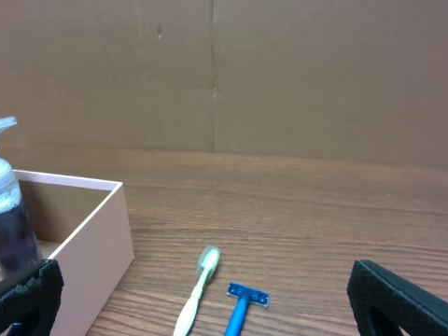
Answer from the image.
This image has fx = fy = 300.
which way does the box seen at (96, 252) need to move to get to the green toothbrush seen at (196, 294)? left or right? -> Right
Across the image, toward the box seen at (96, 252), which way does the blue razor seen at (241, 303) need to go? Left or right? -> Left
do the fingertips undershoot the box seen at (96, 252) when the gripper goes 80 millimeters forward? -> Yes
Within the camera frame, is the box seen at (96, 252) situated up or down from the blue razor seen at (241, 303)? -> Up
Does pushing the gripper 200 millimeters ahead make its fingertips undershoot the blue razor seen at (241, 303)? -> No
